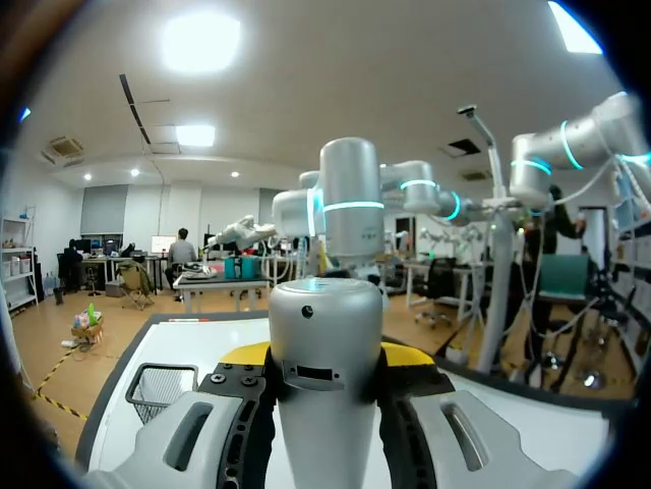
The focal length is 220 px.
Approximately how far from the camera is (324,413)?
0.069 m

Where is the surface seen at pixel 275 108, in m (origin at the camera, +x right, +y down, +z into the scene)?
(-0.672, -1.730, 2.119)

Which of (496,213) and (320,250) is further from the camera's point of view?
(320,250)

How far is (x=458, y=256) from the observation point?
9.533 feet

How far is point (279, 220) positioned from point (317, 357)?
0.371m

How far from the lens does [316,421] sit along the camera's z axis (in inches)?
2.70

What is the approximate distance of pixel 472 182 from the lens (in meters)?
4.016

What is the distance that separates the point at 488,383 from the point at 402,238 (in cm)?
509.7

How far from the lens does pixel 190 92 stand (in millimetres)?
1473

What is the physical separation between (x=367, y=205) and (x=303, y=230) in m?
0.157

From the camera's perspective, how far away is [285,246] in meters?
4.811

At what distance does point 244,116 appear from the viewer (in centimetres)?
221.5

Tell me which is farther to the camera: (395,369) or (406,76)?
(406,76)

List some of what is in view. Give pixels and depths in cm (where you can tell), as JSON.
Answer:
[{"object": "probe", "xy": [326, 317], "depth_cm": 7.2}, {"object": "basket", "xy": [164, 387]}]

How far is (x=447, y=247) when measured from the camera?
11.747ft

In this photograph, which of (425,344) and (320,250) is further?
(320,250)

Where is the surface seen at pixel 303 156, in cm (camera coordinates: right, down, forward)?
(-49.0, -171.8, 358.6)

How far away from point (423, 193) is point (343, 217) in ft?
1.592
